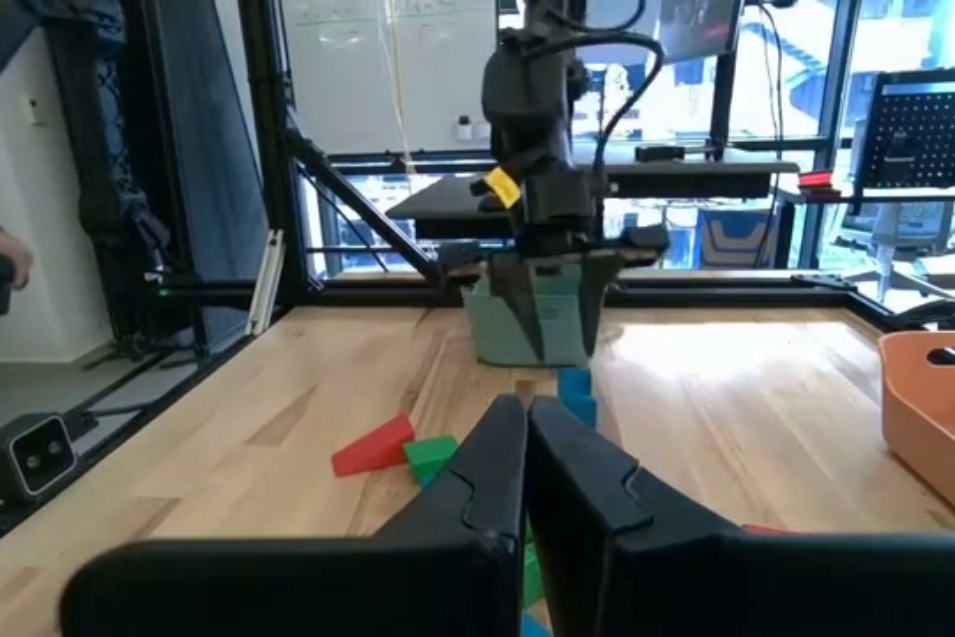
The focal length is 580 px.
The red block seen at (x=375, y=452) is the destination. Which way should the blue block seen at (x=575, y=379) be pushed: left or right?

left

Would the green block seen at (x=430, y=452) remain out of reach after the fingertips travel 20 centimeters straight toward it? (Y/N)

Y.

moving the gripper 18 centimeters forward: do the fingertips end up past the blue block seen at (x=575, y=379)? (Y/N)

N.

What's the vertical direction in the image for the gripper to approach the red block seen at (x=375, y=452)?

down

